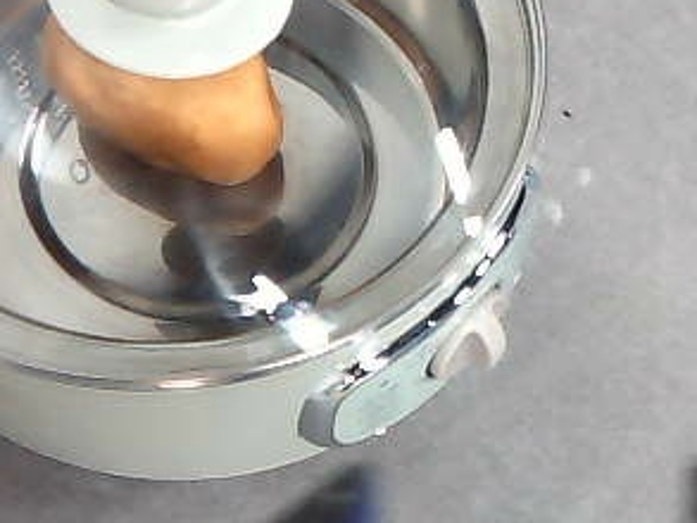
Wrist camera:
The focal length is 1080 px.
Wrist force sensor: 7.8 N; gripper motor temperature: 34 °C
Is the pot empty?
No, there is a brown, potato-like item in view within its rim.
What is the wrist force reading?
The wrist force sensor reads 7.8 N.
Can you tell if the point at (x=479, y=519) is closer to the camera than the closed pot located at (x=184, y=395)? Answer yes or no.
no
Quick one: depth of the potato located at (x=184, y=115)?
0.377m
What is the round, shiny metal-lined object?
It is a cooking pot with a pale outer body.
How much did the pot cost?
I can't tell the pot's price from this photo.
